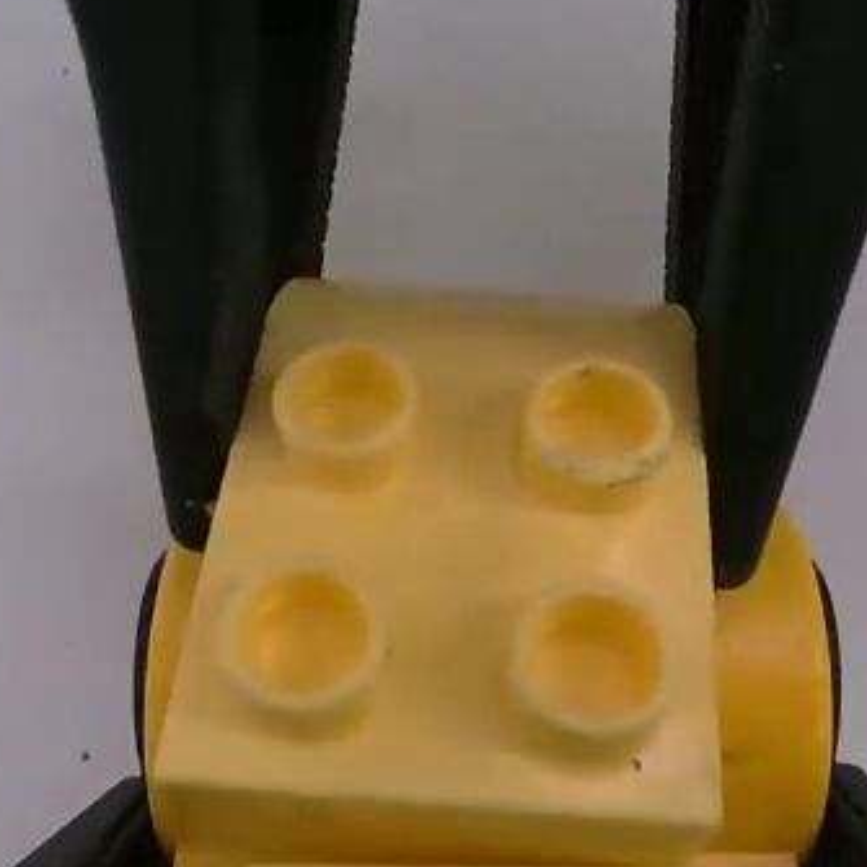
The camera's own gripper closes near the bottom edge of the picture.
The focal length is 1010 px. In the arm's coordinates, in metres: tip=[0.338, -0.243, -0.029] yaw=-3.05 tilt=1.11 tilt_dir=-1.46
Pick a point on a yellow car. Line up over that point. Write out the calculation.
Yellow car: pixel (769, 702)
Spot straight below the gripper: (485, 832)
Error right in the image ≈ 0.023 m
Error up in the image ≈ 0.003 m
Image right, in the arm's axes = (cos(yaw), sin(yaw)) = (cos(-3.05), sin(-3.05)) = (-0.996, -0.091)
Image up, in the arm's axes = (-sin(yaw), cos(yaw)) = (0.091, -0.996)
Move = error right * image right + error up * image up = 0.023 * (-0.996, -0.091) + 0.003 * (0.091, -0.996) = (-0.023, -0.005) m
Goal = tip + move = (0.338, -0.243) + (-0.023, -0.005) = (0.315, -0.248) m
Distance to move = sqrt((-0.023)^2 + (-0.005)^2) = 0.024 m
Lined up already (within 0.02 m)? 0.024 >= 0.02, so no
